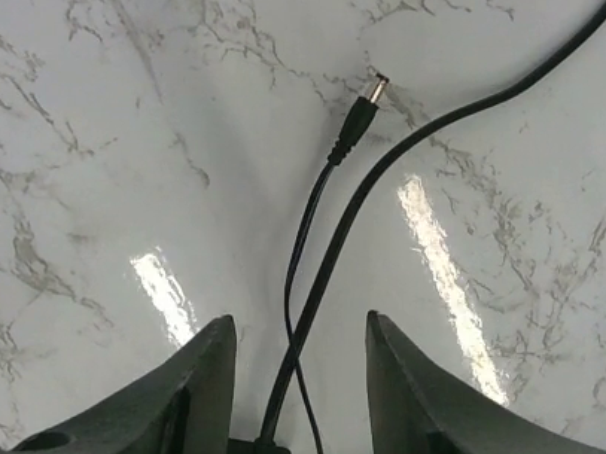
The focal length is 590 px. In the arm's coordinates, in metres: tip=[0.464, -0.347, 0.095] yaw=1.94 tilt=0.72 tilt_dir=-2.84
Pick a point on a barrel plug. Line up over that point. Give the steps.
Barrel plug: at (359, 116)
Going straight down, the gripper lands at: (289, 269)
Error right in the picture ≈ 0.025 m
Error up in the picture ≈ 0.056 m
Picture right, in the arm's axes = (cos(yaw), sin(yaw)) = (cos(1.94), sin(1.94)) = (-0.361, 0.933)
Picture up, in the arm's axes = (-sin(yaw), cos(yaw)) = (-0.933, -0.361)
Move = error right * picture right + error up * picture up = 0.025 * (-0.361, 0.933) + 0.056 * (-0.933, -0.361) = (-0.061, 0.003) m
New position = tip + move = (0.464, -0.347) + (-0.061, 0.003) = (0.403, -0.344) m
Length of the move = sqrt((-0.061)^2 + 0.003^2) = 0.061 m
Lined up already (within 0.02 m)? 0.061 >= 0.02, so no
